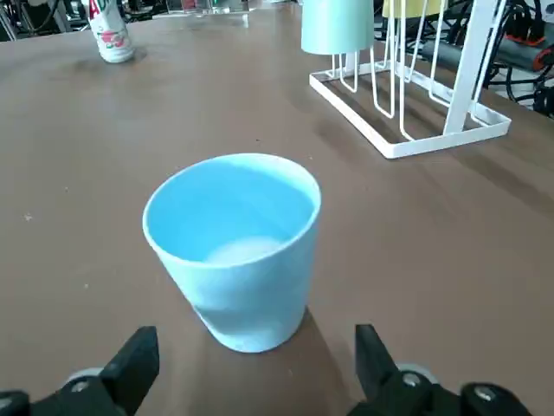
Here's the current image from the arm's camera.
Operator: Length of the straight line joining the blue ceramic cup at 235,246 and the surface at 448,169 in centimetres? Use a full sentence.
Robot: The distance from the blue ceramic cup at 235,246 to the surface at 448,169 is 20.8 cm.
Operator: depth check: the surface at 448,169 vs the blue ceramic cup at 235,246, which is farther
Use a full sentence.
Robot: Of the surface at 448,169 and the blue ceramic cup at 235,246, the one farther from the camera is the surface at 448,169.
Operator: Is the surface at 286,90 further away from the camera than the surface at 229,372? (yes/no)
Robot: yes
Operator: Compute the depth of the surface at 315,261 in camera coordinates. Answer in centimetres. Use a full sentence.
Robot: The depth of the surface at 315,261 is 22.3 cm.
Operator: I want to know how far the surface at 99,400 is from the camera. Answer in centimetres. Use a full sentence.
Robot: The scene depth at the surface at 99,400 is 8.8 cm.
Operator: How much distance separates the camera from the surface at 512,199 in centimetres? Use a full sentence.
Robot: The surface at 512,199 has a depth from the camera of 25.3 cm.
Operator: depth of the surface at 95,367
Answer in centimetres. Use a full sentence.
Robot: Measured from the camera, the surface at 95,367 is 17.8 cm away.
